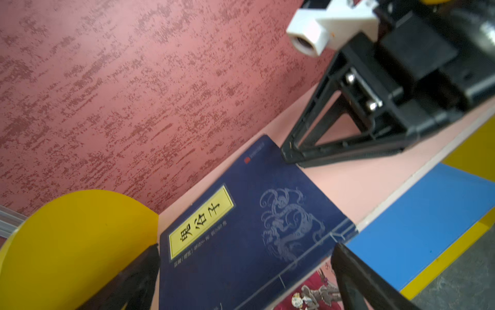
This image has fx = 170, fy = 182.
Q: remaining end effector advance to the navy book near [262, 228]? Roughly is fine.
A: 54 mm
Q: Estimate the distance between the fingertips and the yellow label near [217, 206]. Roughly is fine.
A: 115 mm
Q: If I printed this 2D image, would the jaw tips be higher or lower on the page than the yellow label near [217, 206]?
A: lower
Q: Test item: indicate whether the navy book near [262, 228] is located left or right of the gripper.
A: right
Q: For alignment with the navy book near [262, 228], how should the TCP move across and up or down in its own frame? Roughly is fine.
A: right by 17 mm, then down by 43 mm
